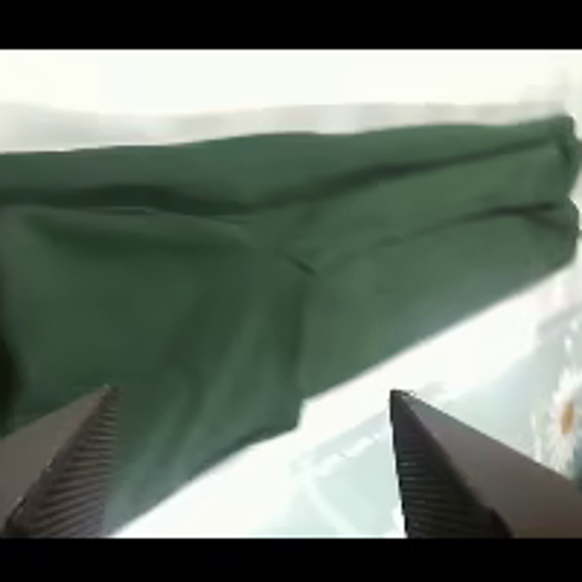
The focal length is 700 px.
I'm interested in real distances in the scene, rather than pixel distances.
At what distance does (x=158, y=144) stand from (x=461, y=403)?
0.377m

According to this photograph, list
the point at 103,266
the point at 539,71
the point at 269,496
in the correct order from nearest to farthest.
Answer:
the point at 103,266
the point at 269,496
the point at 539,71

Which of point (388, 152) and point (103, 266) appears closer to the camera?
point (103, 266)

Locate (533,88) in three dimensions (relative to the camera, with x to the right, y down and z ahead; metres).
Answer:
(0.213, -0.178, 0.627)

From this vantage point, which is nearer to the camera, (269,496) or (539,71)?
(269,496)

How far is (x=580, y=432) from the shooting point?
84.0 cm

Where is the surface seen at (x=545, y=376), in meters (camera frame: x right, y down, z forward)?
(0.264, 0.089, 0.734)

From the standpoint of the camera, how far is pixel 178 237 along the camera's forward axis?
1.040 ft

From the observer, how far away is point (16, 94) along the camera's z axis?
27.1 cm

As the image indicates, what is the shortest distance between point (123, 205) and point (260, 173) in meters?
0.089

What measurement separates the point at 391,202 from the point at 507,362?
0.883ft

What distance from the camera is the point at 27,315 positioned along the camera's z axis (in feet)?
0.863

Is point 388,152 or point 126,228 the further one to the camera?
point 388,152

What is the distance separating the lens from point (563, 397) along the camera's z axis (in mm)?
779

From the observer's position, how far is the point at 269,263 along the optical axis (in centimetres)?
37.2

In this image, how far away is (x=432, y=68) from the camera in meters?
0.498

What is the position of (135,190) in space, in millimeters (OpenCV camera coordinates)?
(-68, -44, 306)

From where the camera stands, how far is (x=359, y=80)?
437 millimetres

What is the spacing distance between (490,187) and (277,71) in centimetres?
25.8

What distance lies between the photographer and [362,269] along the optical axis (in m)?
0.453

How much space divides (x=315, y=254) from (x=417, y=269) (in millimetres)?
120

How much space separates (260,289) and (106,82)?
0.127 metres

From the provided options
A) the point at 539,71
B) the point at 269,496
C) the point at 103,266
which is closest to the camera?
the point at 103,266
